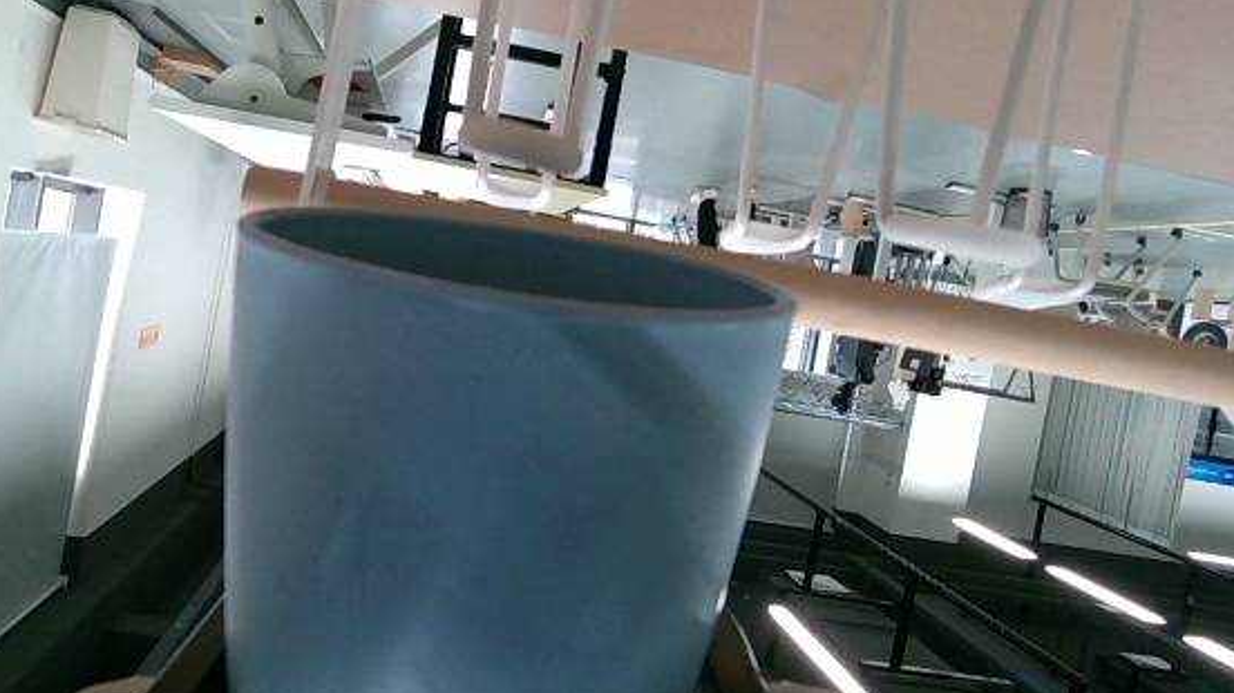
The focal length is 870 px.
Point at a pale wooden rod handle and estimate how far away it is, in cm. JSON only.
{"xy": [1016, 336], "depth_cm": 19.1}
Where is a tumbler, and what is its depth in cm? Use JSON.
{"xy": [479, 524], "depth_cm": 9.9}
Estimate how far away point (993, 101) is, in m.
0.58
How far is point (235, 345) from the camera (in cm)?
11.4
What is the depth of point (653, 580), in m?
0.11
